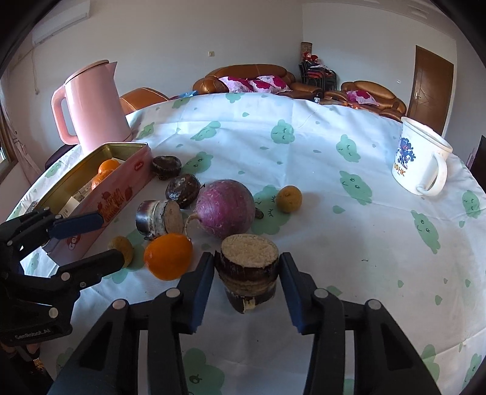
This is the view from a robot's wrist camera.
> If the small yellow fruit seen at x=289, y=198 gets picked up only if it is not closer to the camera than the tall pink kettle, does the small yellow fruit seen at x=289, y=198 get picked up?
No
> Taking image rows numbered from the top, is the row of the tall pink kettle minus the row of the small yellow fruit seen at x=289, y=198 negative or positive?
Negative
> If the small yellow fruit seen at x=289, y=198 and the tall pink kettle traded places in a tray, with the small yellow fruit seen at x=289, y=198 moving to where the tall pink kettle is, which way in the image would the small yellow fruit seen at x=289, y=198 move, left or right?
Left
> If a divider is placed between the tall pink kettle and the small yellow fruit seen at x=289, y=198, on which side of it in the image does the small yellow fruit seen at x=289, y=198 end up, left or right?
Right
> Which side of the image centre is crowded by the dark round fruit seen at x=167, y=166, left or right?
Left
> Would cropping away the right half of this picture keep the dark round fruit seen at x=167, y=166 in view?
Yes
